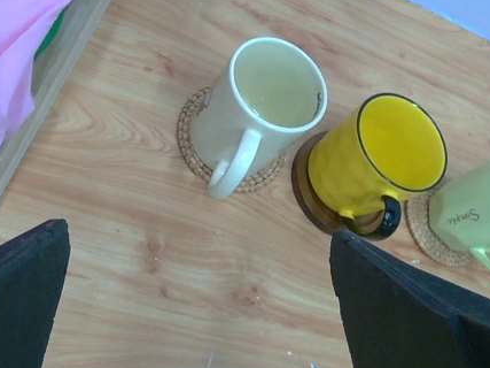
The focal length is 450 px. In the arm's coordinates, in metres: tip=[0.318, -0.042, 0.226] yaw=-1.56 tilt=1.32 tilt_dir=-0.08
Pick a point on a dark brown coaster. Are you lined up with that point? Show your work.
Dark brown coaster: pixel (313, 202)
Where the gripper would land if it went straight down: (107, 317)
Offset right in the picture ≈ 0.176 m
Offset up in the picture ≈ 0.111 m
Picture right, in the arm's axes = (cos(yaw), sin(yaw)) = (cos(-1.56), sin(-1.56)) = (0.011, -1.000)
Picture up, in the arm's axes = (-sin(yaw), cos(yaw)) = (1.000, 0.011)
Move = offset right · picture right + offset up · picture up = 0.176 · (0.011, -1.000) + 0.111 · (1.000, 0.011) = (0.113, -0.175) m
Target = tip + move = (0.318, -0.042) + (0.113, -0.175) = (0.431, -0.217) m
Distance to move = √(0.113² + (-0.175)²) = 0.208 m
Lined up (within 0.02 m)? 0.208 ≥ 0.02, so no
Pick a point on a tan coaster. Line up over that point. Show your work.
Tan coaster: pixel (187, 142)
Where the gripper would land if it went straight down: (107, 317)
Offset right in the picture ≈ 0.054 m
Offset up in the picture ≈ 0.153 m
Picture right, in the arm's axes = (cos(yaw), sin(yaw)) = (cos(-1.56), sin(-1.56)) = (0.011, -1.000)
Picture up, in the arm's axes = (-sin(yaw), cos(yaw)) = (1.000, 0.011)
Move = offset right · picture right + offset up · picture up = 0.054 · (0.011, -1.000) + 0.153 · (1.000, 0.011) = (0.154, -0.052) m
Target = tip + move = (0.318, -0.042) + (0.154, -0.052) = (0.472, -0.094) m
Distance to move = √(0.154² + (-0.052)²) = 0.163 m
Lined up to begin with (within 0.02 m)? 0.163 ≥ 0.02, so no
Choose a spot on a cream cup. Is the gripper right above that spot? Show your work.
Cream cup: pixel (267, 97)
Where the gripper would land if it went straight down: (107, 317)
Offset right in the picture ≈ 0.113 m
Offset up in the picture ≈ 0.188 m
Picture right, in the arm's axes = (cos(yaw), sin(yaw)) = (cos(-1.56), sin(-1.56)) = (0.011, -1.000)
Picture up, in the arm's axes = (-sin(yaw), cos(yaw)) = (1.000, 0.011)
Move = offset right · picture right + offset up · picture up = 0.113 · (0.011, -1.000) + 0.188 · (1.000, 0.011) = (0.189, -0.111) m
Target = tip + move = (0.318, -0.042) + (0.189, -0.111) = (0.507, -0.153) m
Distance to move = √(0.189² + (-0.111)²) = 0.219 m
Lined up (within 0.02 m)? 0.219 ≥ 0.02, so no
